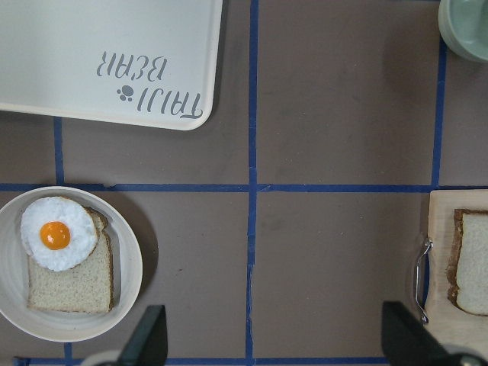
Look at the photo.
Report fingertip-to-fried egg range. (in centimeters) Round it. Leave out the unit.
36

